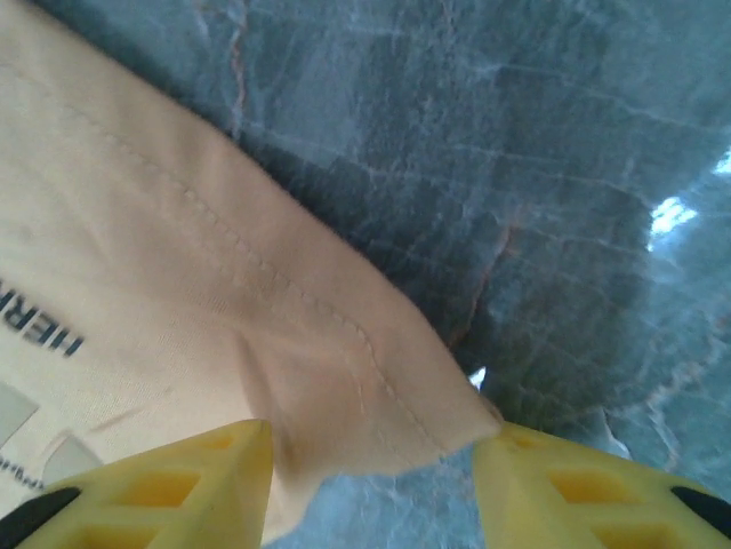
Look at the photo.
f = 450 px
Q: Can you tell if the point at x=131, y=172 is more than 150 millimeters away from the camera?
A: no
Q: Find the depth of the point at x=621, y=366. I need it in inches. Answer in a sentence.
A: The distance between the lens and the point at x=621, y=366 is 3.1 inches.
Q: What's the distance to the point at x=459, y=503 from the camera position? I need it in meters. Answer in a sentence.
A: Looking through the camera, the point at x=459, y=503 is about 0.110 meters away.
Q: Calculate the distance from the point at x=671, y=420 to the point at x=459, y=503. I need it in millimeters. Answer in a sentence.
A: distance from the point at x=671, y=420 to the point at x=459, y=503 is roughly 53 millimeters
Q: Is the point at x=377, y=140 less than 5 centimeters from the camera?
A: no
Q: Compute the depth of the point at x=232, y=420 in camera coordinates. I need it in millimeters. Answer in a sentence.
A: The distance from the camera to the point at x=232, y=420 is 105 millimeters.
